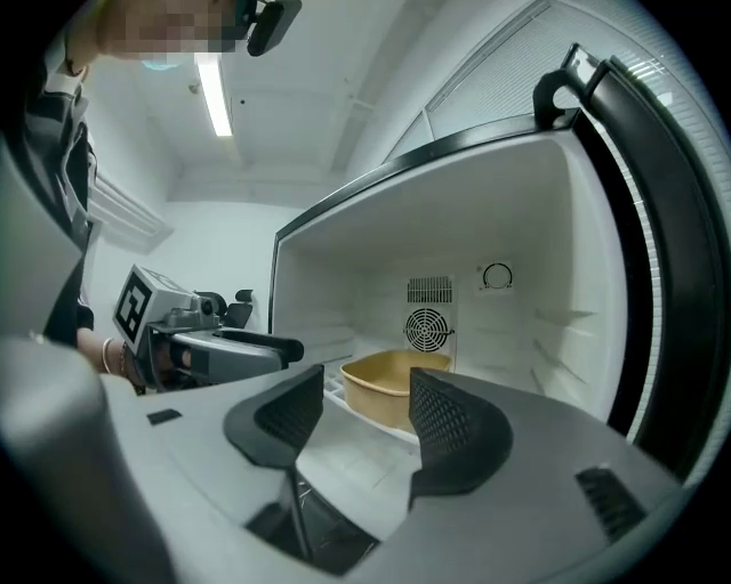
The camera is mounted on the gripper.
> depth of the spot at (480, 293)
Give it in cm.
approximately 25 cm
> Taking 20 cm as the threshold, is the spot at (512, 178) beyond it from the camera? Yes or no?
no
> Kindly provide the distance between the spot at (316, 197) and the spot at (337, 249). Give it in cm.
approximately 276 cm
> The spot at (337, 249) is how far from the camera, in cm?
approximately 28 cm
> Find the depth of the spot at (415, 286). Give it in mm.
approximately 335 mm
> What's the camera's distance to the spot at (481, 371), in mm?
approximately 234 mm
